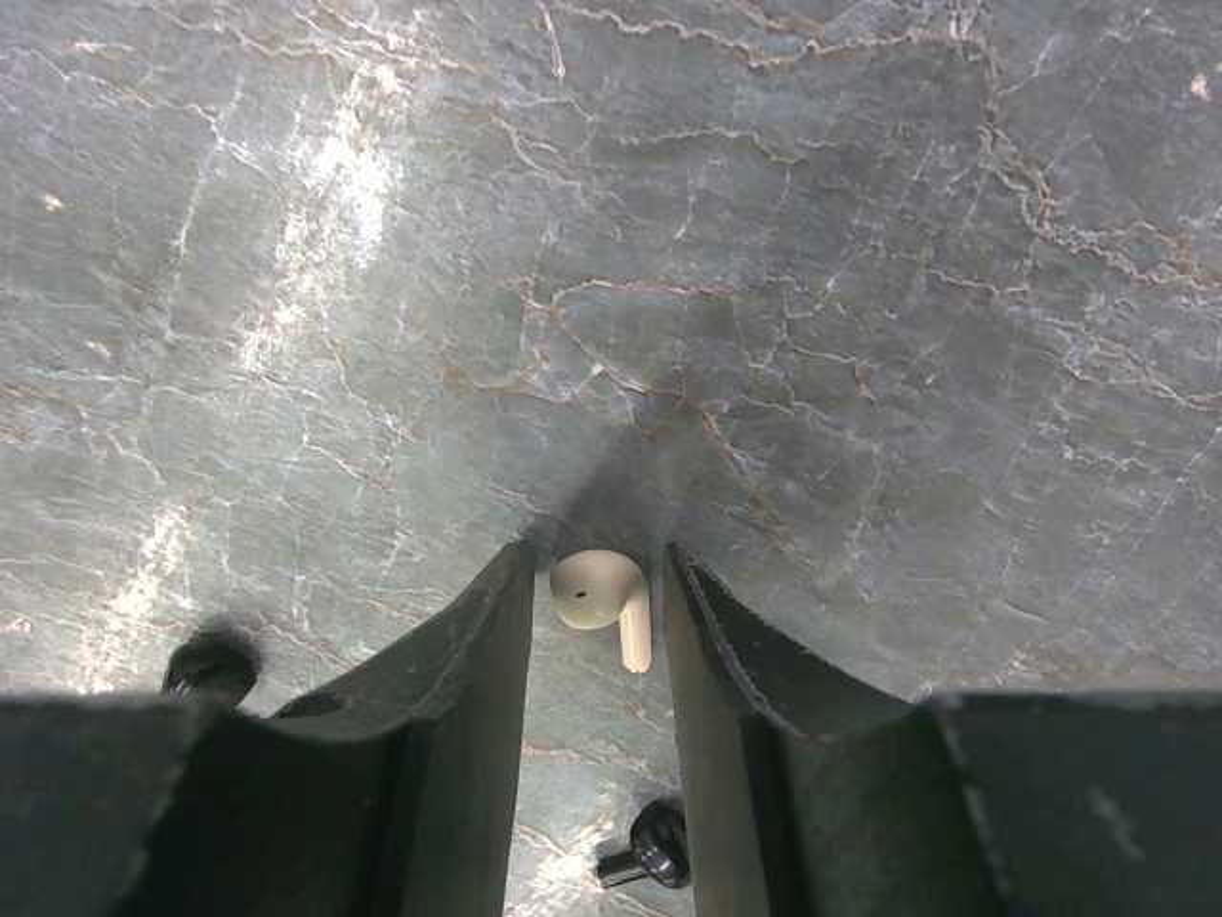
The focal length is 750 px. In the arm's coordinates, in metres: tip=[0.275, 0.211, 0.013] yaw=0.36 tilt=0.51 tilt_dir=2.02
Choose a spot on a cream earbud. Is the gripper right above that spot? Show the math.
Cream earbud: at (600, 587)
Spot straight below the gripper: (598, 563)
Error right in the picture ~ 0.000 m
Error up in the picture ~ -0.005 m
Picture right, in the arm's axes = (cos(yaw), sin(yaw)) = (cos(0.36), sin(0.36)) = (0.936, 0.352)
Picture up, in the arm's axes = (-sin(yaw), cos(yaw)) = (-0.352, 0.936)
Move = error right * picture right + error up * picture up = 0.000 * (0.936, 0.352) + (-0.005) * (-0.352, 0.936) = (0.002, -0.005) m
Target = tip + move = (0.275, 0.211) + (0.002, -0.005) = (0.277, 0.206) m
Length of the move = sqrt(0.002**2 + (-0.005)**2) = 0.005 m
Lined up (within 0.02 m)? 0.005 < 0.02, so yes
